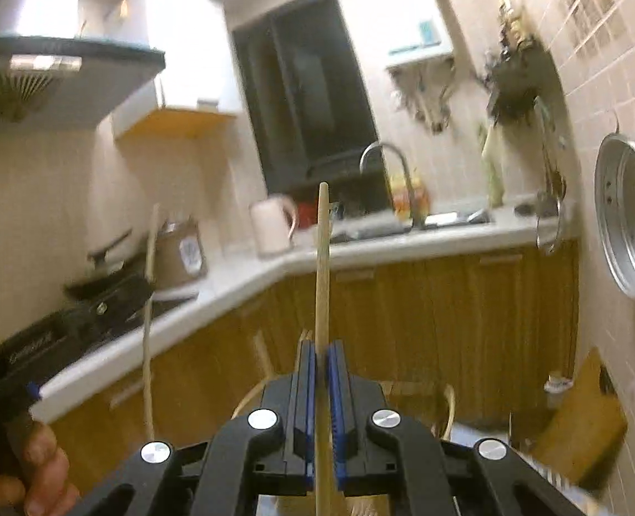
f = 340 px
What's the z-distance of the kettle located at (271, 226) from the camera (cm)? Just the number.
140.7
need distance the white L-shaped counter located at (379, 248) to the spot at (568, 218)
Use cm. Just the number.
61.9
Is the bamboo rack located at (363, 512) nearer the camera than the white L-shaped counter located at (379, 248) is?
yes
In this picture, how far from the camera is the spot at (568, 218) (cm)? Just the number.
80.1
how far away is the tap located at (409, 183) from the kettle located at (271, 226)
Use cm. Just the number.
61.3
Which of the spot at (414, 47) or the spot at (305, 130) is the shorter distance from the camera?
spot at (414, 47)
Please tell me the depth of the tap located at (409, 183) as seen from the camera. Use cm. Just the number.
141.1
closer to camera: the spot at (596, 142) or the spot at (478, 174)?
spot at (596, 142)
